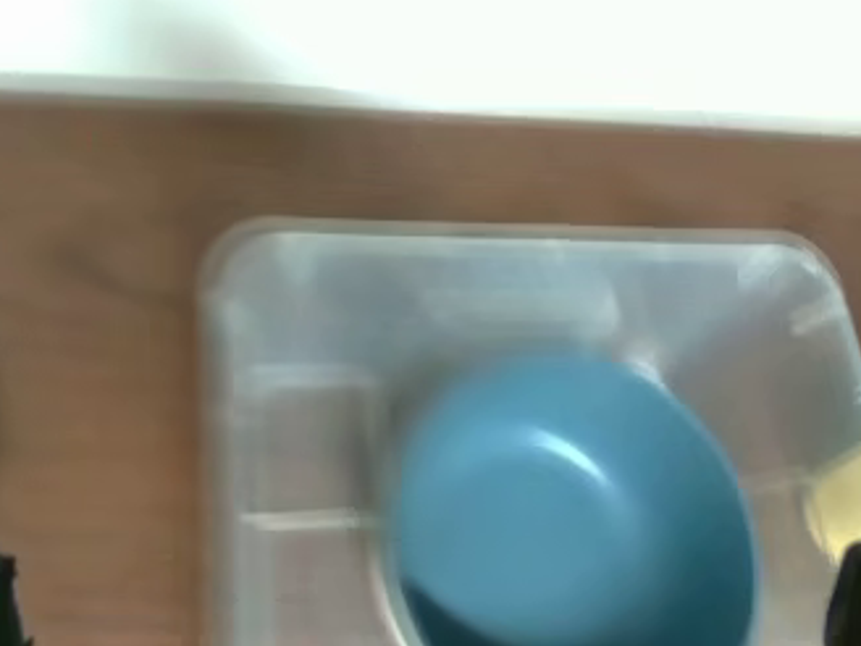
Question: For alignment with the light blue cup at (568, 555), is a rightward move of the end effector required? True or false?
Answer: True.

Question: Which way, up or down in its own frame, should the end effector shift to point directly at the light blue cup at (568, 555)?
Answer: Down.

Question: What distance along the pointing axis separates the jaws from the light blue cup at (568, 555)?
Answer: Around 0.250m.

